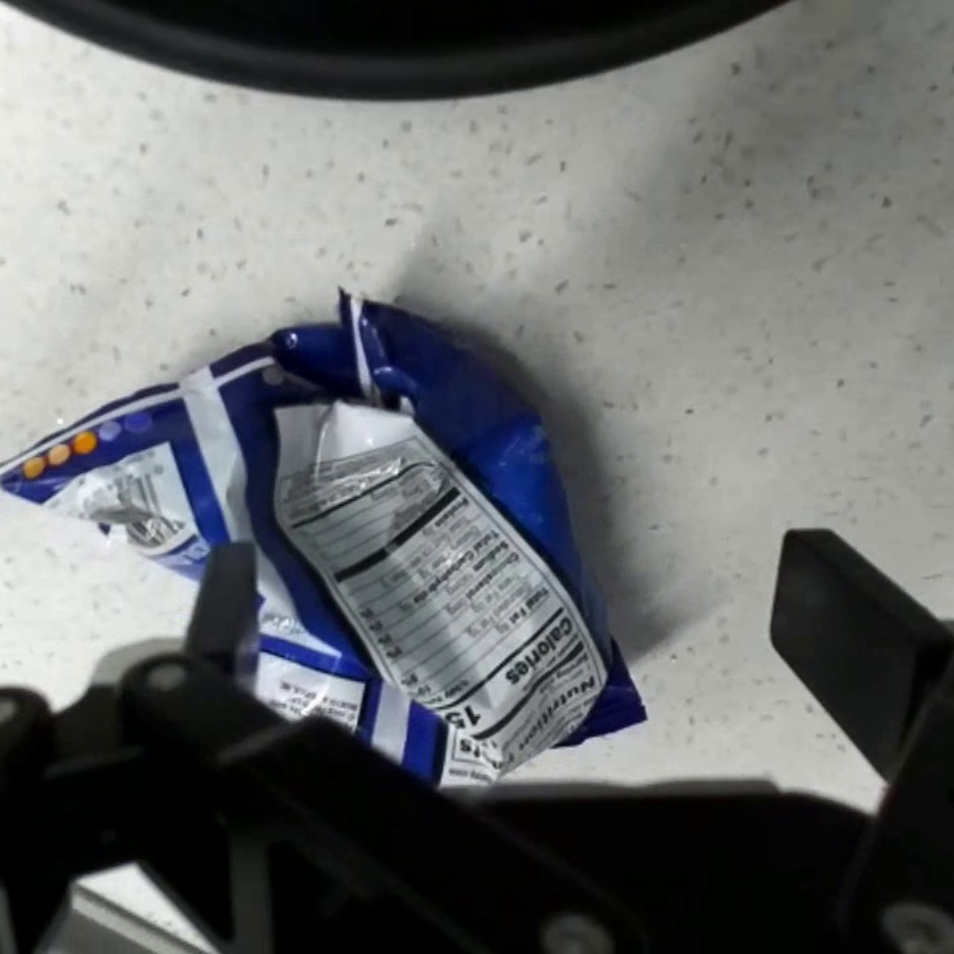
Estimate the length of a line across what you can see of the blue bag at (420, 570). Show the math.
Real span: about 14.2 cm
Edges: (186, 378), (614, 729)
Apparent span = sqrt((614 - 186)^2 + (729 - 378)^2) = 554 px
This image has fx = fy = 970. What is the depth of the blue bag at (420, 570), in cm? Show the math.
Depth = focal length * real span / apparent span = 970 * 14.2 / 554 = 24.9 cm
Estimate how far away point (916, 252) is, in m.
0.229
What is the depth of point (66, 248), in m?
0.239
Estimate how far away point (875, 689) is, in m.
0.129
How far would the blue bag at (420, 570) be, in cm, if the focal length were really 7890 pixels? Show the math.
Depth = focal length * real span / apparent span = 7890 * 14.2 / 554 = 202.2 cm
